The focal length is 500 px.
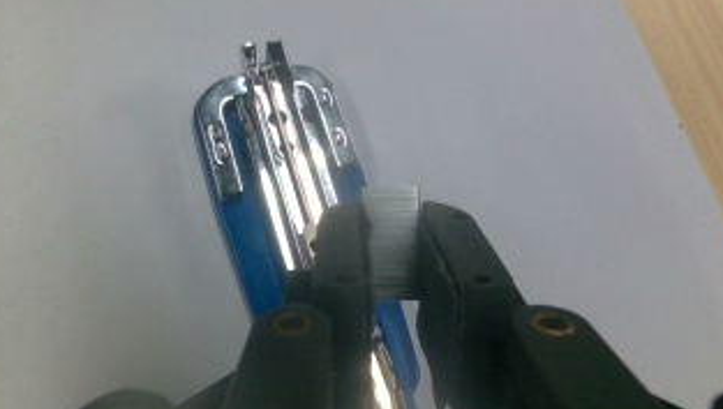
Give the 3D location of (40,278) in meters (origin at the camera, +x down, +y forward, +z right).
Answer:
(0.026, 0.173, -0.114)

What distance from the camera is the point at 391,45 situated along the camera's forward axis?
22.8 centimetres

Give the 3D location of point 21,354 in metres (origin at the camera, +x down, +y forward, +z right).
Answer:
(0.051, 0.164, -0.115)

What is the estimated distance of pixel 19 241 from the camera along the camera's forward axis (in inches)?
6.91

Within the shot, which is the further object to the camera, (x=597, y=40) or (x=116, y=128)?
(x=597, y=40)

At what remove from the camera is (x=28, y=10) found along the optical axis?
0.671ft

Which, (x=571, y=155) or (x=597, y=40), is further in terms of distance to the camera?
(x=597, y=40)

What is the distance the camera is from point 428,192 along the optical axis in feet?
0.685

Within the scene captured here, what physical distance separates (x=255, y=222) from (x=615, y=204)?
15.5cm

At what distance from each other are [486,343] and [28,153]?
0.614 ft

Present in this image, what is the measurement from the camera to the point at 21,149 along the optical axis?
18.6cm

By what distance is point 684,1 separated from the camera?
0.297m

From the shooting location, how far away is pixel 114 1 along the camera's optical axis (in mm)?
212

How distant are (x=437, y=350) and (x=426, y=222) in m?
0.023

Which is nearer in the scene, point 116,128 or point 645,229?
point 116,128

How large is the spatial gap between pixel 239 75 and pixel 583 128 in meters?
0.153

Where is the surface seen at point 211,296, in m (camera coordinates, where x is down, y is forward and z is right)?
(0.034, 0.181, -0.055)

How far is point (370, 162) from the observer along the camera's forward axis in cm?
20.8

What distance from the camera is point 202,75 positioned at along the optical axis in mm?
208

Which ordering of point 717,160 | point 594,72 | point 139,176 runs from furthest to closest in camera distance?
point 717,160 > point 594,72 > point 139,176

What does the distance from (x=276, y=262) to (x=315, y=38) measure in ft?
0.349

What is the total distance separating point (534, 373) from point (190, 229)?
0.500ft

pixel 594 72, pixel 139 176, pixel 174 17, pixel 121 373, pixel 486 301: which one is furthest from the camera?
pixel 594 72
